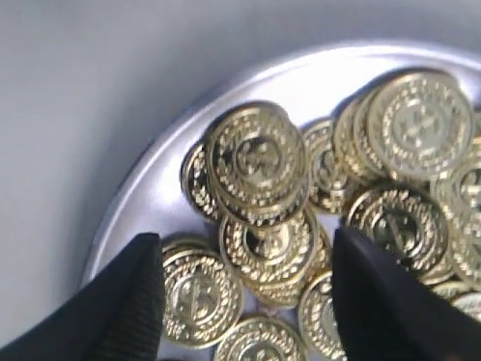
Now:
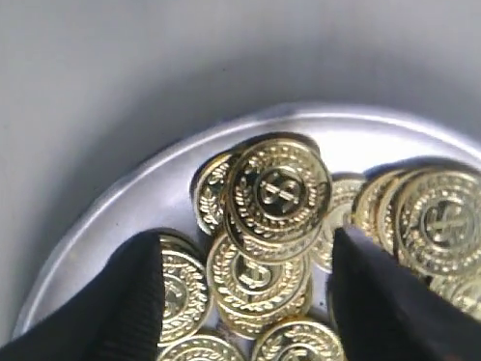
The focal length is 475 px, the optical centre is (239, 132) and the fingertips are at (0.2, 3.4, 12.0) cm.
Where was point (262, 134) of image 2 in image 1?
[222, 113]
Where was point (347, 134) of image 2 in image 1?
[299, 82]
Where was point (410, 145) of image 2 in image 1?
[363, 69]
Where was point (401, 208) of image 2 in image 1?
[373, 130]
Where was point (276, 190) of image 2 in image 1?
[253, 158]
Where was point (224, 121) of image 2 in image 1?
[184, 112]
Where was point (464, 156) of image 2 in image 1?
[415, 60]
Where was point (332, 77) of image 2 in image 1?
[270, 39]
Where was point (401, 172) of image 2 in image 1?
[360, 98]
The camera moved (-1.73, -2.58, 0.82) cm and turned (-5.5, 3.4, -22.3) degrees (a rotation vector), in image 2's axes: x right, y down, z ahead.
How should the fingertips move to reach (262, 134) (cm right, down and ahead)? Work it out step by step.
Same point in image 1: (222, 113)
Lens distortion: small
With the camera's turn undone = (222, 113) rotated by (5.5, -3.4, 22.3) degrees = (212, 57)
Shift in y = 57 - 134 = -77 px
Pixels from centre = 57 - 132 = -75 px
Depth = (focal length * move down - pixels from centre * move ahead) / shift = (475 * (-2.58) - (-75) * 0.82) / (-77) = (-1225.5 - (-61.5)) / (-77) = -1164 / (-77) = 15.1 cm
Right of the camera = (x - centre x) * depth / focal length = (262 - 239) * 15.1 / 475 = 0.7 cm
Down from the camera = (y - centre y) * depth / focal length = (134 - 132) * 15.1 / 475 = 0.1 cm
From the fingertips = (right, down, depth) - fingertips = (0.7, 0.1, 15.1) - (0.2, 3.4, 12.0) = (0.5, -3.3, 3.1) cm
If I closed now, would that point be between the fingertips? no
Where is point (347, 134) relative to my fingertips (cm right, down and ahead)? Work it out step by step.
Same point in image 1: (299, 82)
Lens distortion: small
With the camera's turn undone = (299, 82) rotated by (5.5, -3.4, 22.3) degrees = (295, 58)
Shift in y = 58 - 134 = -76 px
Pixels from centre = 58 - 132 = -74 px
Depth = (focal length * move down - pixels from centre * move ahead) / shift = (475 * (-2.58) - (-74) * 0.82) / (-76) = (-1225.5 - (-60.68)) / (-76) = -1164.82 / (-76) = 15.3 cm
Right of the camera = (x - centre x) * depth / focal length = (347 - 239) * 15.3 / 475 = 3.5 cm
Down from the camera = (y - centre y) * depth / focal length = (134 - 132) * 15.3 / 475 = 0.1 cm
From the fingertips = (right, down, depth) - fingertips = (3.5, 0.1, 15.3) - (0.2, 3.4, 12.0) = (3.3, -3.3, 3.3) cm
If I closed now, would that point be between the fingertips? no
